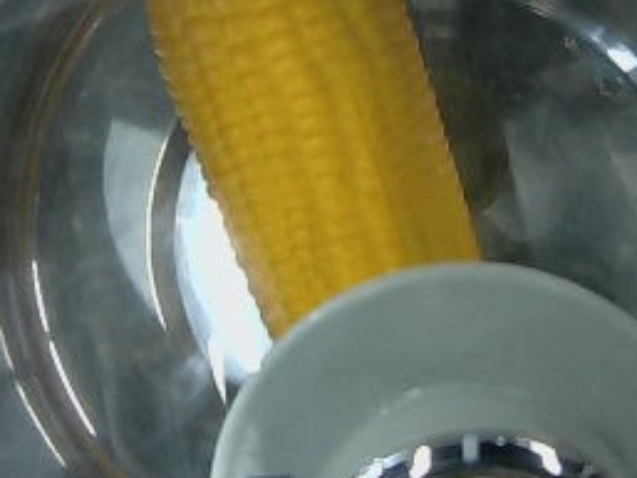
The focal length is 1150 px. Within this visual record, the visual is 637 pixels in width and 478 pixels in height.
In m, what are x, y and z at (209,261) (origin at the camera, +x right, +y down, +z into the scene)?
(-0.025, 0.005, 0.265)

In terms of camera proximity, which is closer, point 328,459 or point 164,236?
point 328,459

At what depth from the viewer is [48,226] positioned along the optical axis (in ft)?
0.79

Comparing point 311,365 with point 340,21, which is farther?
point 340,21

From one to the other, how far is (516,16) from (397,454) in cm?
14.6

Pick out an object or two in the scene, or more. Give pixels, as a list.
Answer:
- glass (306, 120)

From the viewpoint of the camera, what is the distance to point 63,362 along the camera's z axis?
0.25 m

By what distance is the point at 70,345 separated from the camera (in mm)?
255

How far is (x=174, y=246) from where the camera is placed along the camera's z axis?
0.867ft

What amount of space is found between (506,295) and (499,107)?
119mm

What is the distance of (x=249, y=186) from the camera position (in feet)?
0.75

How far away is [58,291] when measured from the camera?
24.9 cm

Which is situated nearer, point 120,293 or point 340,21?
point 340,21

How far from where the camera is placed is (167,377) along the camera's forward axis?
0.883ft

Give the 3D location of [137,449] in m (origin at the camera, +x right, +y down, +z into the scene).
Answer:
(-0.040, 0.047, 0.268)

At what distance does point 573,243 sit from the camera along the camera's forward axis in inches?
10.89

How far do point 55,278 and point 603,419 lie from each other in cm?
13.3

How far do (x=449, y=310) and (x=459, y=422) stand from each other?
0.73 inches
